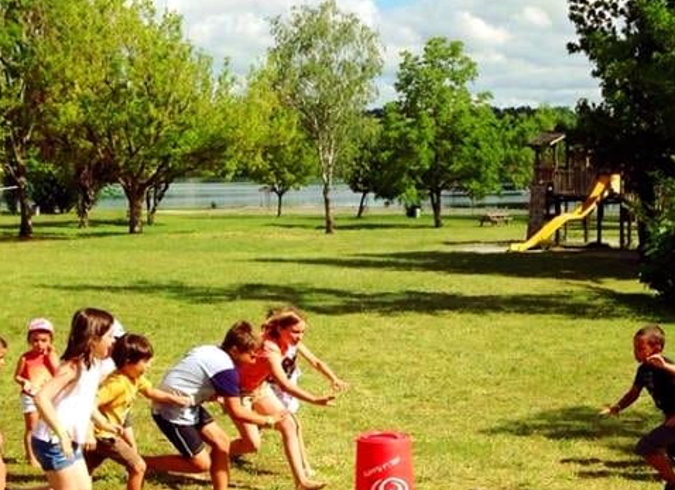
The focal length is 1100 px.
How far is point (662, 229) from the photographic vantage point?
73.7ft

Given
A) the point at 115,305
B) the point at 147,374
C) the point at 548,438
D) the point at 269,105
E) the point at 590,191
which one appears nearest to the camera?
the point at 548,438

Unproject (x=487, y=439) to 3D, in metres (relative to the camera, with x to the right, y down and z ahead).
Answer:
(1.43, 1.86, 10.28)

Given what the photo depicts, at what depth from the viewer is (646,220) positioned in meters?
26.4

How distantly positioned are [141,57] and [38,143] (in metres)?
6.50

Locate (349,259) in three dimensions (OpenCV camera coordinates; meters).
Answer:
(0.40, 0.47, 35.95)

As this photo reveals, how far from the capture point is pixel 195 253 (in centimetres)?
3751

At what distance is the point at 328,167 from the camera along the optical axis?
55843 millimetres

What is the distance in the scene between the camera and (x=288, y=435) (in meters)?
8.36

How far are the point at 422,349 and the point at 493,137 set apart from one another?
2161 inches

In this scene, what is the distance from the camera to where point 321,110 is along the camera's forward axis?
56.5m

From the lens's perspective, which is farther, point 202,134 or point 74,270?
point 202,134

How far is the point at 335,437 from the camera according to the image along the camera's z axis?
10493 millimetres

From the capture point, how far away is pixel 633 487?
337 inches

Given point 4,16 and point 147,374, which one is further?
point 4,16

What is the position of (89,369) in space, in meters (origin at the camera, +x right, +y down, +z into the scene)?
(-1.53, 0.77, 6.84)

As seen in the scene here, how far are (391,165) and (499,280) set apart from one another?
40.8 meters

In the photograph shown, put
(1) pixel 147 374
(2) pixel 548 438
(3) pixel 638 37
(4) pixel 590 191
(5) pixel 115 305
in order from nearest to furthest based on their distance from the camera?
(2) pixel 548 438 < (1) pixel 147 374 < (5) pixel 115 305 < (3) pixel 638 37 < (4) pixel 590 191

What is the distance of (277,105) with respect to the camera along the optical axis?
188ft

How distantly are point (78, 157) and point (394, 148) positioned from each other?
23.2m

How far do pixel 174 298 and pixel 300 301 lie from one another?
2551 millimetres

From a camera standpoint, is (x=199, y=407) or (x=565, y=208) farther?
(x=565, y=208)

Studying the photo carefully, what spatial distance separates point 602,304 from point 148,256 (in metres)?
18.0
